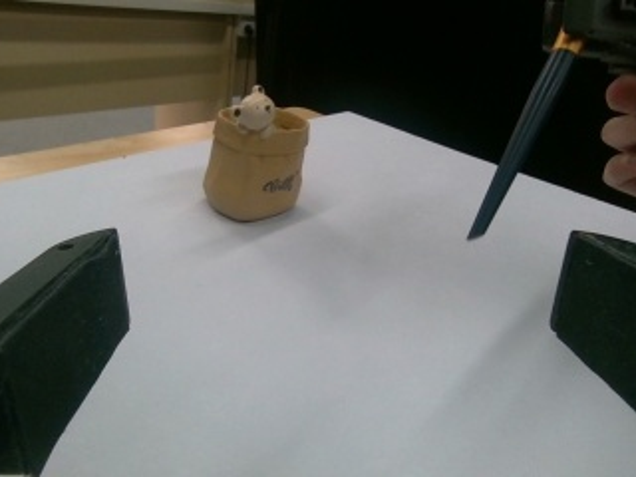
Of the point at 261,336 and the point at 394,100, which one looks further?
the point at 394,100

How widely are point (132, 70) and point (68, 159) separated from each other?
1351mm

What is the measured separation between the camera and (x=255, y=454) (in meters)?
0.189

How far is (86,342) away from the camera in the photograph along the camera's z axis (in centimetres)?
7.5

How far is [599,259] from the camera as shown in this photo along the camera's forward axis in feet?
0.282

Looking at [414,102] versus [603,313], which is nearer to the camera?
[603,313]

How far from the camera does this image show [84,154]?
457 mm

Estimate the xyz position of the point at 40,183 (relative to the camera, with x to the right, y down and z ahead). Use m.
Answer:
(-0.235, -0.046, 0.350)

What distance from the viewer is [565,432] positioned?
0.233 metres

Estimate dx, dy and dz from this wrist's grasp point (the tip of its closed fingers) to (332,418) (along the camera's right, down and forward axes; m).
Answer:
(0.003, 0.086, 0.100)

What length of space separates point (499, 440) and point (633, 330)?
0.556 ft

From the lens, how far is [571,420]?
24.1 centimetres

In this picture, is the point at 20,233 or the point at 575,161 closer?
the point at 20,233

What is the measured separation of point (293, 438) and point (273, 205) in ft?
0.658

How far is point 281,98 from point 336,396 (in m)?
1.506

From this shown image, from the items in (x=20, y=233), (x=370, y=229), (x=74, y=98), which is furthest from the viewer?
(x=74, y=98)

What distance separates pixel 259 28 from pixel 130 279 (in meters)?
1.545

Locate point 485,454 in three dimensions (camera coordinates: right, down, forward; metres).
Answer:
(0.081, 0.104, 0.212)

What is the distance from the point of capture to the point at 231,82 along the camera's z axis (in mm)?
1940

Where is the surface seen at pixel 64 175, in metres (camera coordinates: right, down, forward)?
(-0.225, -0.056, 0.368)

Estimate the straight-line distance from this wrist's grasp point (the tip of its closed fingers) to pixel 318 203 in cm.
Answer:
30.0

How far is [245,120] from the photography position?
311 millimetres

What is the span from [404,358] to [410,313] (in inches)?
1.72

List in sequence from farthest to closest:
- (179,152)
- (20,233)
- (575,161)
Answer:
(575,161) → (179,152) → (20,233)

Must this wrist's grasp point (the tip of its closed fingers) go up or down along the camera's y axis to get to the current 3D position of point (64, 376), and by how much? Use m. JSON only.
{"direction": "down", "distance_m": 0.021}

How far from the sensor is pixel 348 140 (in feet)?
1.900

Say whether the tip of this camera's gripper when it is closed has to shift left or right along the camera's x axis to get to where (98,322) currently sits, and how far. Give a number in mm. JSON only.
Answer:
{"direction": "left", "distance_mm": 45}
